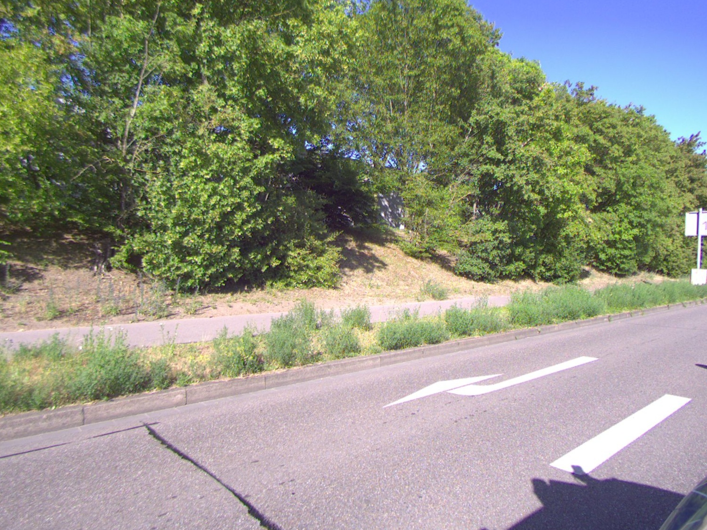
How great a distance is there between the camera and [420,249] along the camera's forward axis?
61.6ft

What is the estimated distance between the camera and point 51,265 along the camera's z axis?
31.6ft

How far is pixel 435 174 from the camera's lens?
22593mm

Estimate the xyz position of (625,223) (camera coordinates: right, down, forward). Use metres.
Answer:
(15.86, -2.34, 27.95)

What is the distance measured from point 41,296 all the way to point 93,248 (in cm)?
178

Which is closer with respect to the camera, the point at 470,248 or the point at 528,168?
the point at 528,168

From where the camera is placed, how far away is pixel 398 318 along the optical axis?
927 centimetres

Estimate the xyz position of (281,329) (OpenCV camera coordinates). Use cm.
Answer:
(-117, 100, 746)

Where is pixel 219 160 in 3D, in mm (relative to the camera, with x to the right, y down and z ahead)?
(-2868, -2160, 9826)

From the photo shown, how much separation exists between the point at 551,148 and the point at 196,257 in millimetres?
14436

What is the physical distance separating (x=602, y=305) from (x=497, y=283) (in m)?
6.13

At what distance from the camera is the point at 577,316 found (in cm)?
1207

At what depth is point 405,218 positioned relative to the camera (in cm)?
2417

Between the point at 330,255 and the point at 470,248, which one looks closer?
the point at 330,255

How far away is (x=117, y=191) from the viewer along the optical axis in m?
11.3

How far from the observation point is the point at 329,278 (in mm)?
13345

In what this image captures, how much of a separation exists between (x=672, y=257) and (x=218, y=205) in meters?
36.7

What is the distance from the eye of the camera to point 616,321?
509 inches

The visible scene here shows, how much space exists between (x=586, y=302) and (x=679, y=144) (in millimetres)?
36090

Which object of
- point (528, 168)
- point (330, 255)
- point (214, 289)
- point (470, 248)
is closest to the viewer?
point (214, 289)

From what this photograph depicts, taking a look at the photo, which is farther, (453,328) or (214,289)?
(214,289)

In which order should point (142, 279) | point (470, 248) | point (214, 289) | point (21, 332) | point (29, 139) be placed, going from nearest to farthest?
1. point (21, 332)
2. point (29, 139)
3. point (142, 279)
4. point (214, 289)
5. point (470, 248)

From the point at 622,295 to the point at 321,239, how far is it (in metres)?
9.09
